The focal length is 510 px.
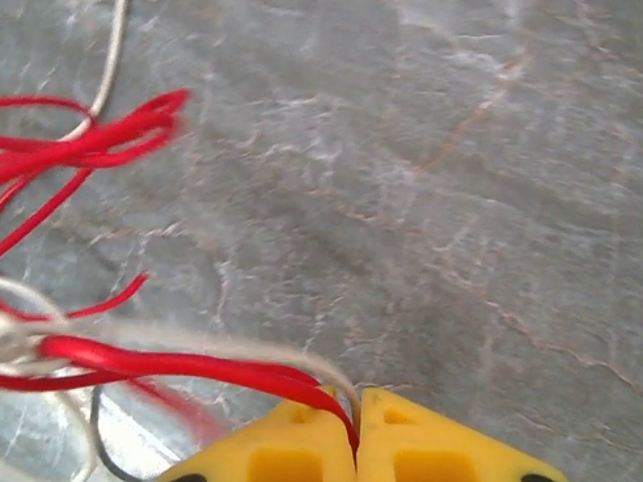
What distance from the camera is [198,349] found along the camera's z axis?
0.129 metres

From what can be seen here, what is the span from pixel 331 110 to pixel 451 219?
1.59 inches

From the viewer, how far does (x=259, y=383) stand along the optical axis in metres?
0.077

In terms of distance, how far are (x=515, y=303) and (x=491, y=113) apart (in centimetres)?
4.9

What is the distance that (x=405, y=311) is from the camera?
128 millimetres

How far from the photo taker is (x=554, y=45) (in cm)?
12.4

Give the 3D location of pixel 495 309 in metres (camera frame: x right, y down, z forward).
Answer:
(0.044, 0.017, 0.127)

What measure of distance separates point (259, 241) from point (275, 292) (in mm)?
13

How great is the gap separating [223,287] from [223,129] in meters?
0.039

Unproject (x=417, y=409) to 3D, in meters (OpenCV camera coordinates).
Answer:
(0.016, 0.027, 0.082)

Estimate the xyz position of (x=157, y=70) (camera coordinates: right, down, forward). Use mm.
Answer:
(-40, -42, 127)

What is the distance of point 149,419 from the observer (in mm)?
130

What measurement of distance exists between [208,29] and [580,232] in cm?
10.6

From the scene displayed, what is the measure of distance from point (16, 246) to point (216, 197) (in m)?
0.050

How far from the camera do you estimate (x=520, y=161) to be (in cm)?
12.6

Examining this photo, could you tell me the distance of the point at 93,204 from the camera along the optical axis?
129mm

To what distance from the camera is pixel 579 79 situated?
0.124 m

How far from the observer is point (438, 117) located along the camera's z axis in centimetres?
12.6
